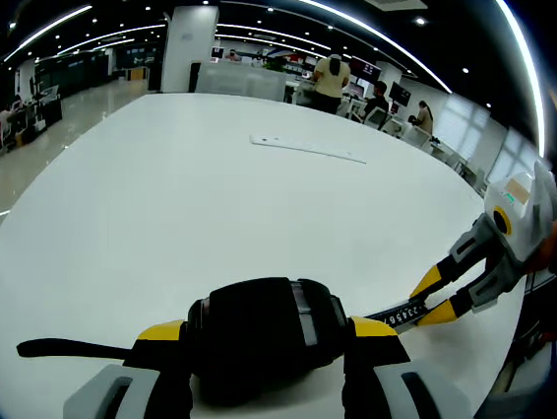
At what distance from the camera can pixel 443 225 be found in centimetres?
36.8

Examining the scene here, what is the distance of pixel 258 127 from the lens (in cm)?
50.4

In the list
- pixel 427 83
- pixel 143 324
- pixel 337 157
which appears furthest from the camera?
pixel 427 83

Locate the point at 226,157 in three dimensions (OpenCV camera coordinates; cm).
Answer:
(-8.8, -9.0, 34.3)

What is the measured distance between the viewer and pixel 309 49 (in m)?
5.022

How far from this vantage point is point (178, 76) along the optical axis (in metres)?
4.040

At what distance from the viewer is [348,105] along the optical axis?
3.124 meters

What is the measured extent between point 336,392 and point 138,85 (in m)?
5.764

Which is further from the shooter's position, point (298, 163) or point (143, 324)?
point (298, 163)

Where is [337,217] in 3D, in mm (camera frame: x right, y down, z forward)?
(81, 11, 281)

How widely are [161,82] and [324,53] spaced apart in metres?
4.751

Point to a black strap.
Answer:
(71, 349)

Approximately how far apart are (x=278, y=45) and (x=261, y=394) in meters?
7.152

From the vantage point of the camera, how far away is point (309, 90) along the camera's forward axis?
269.1 cm

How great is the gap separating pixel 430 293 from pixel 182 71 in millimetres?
5835

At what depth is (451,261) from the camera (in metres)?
0.168

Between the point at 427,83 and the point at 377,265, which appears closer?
the point at 377,265

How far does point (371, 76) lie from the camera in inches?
144.33
